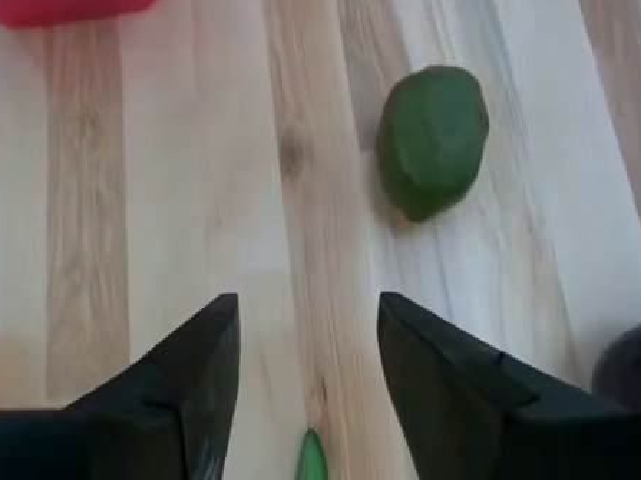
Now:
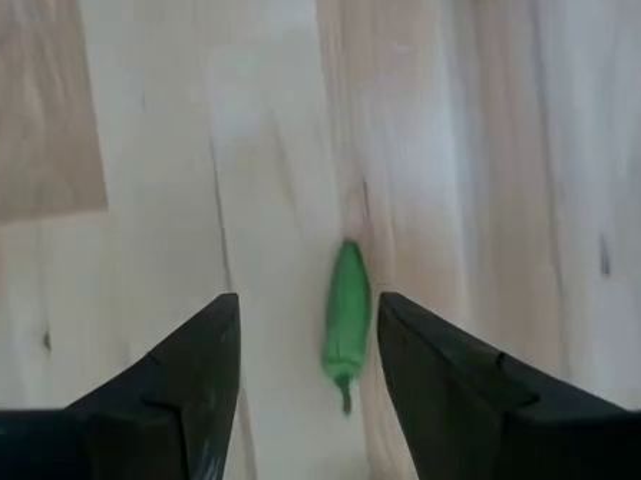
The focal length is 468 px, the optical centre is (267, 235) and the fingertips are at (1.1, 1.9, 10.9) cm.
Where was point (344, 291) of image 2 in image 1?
[307, 474]
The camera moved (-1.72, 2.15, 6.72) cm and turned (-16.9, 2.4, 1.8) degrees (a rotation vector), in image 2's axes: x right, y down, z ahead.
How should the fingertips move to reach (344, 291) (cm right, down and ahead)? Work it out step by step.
Match in image 1: (307, 474)
Lens distortion: small
Corrected for the turn = (307, 474) rotated by (16.9, -2.4, -1.8) degrees = (289, 318)
Parallax in x = 289 − 344 = -55 px
Pixels from centre = 289 − 267 = 22 px
Depth = (focal length × move right − pixels from centre × move ahead) ÷ parallax = (468 × (-1.72) − 22 × 6.72) ÷ (-55) = (-804.96 − 147.84) ÷ (-55) = -952.8 ÷ (-55) = 17.3 cm
Right of the camera = (x − centre x) × depth ÷ focal length = (344 − 267) × 17.3 ÷ 468 = 2.8 cm
Down from the camera = (y − centre y) × depth ÷ focal length = (291 − 235) × 17.3 ÷ 468 = 2.1 cm
Offset = (right, down, depth) − fingertips = (2.8, 2.1, 17.3) − (1.1, 1.9, 10.9) = (1.7, 0.2, 6.4) cm
Between the fingers? no
